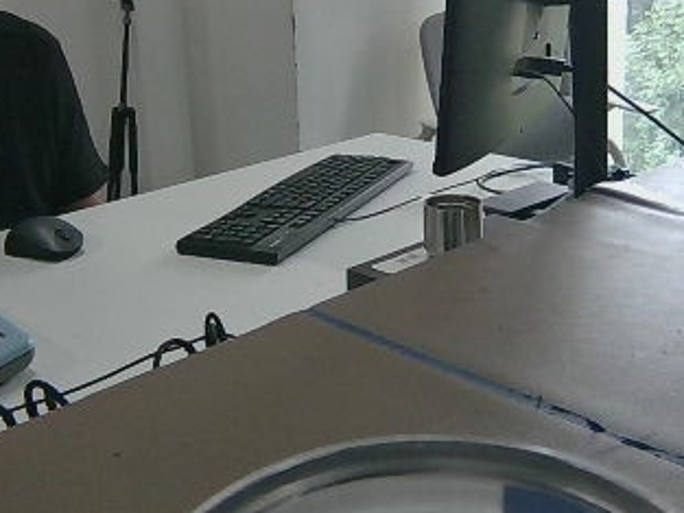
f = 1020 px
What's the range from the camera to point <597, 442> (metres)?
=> around 0.598 m
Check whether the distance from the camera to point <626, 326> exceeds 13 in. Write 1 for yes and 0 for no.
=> 1
